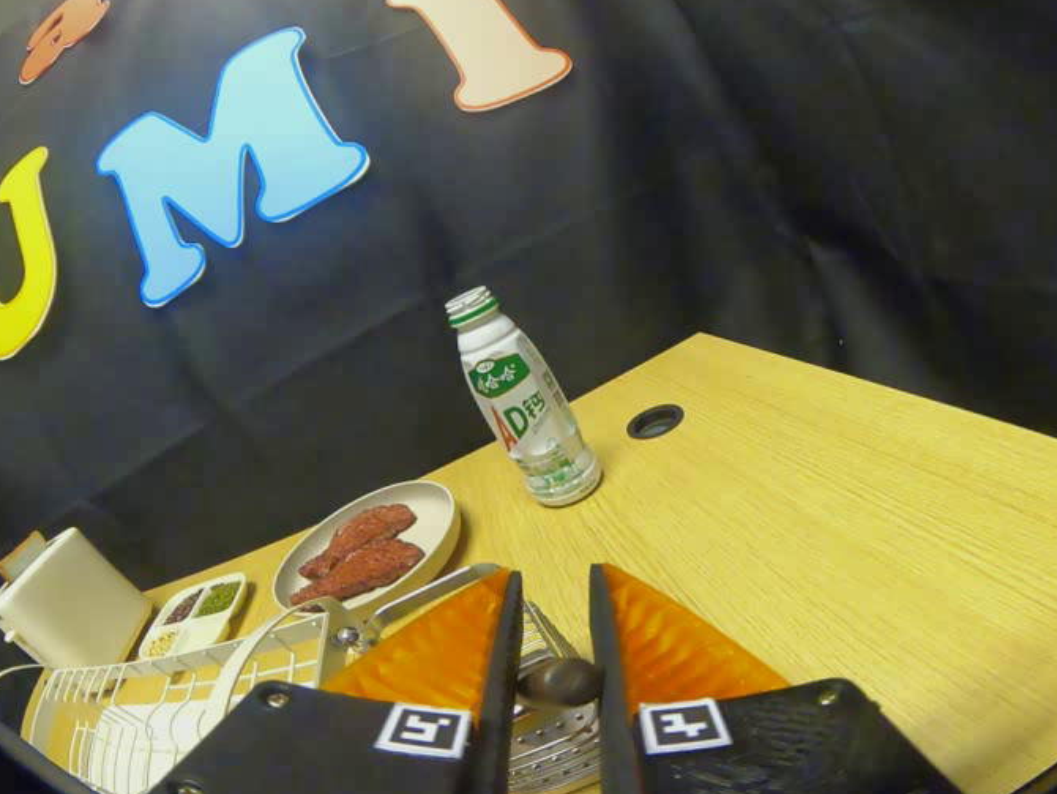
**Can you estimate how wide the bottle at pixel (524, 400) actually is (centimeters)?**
Roughly 5.7 cm.

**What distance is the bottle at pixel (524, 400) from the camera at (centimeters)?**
The camera is 34.7 cm from the bottle at pixel (524, 400).

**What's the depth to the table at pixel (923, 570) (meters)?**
0.178 m from the camera.

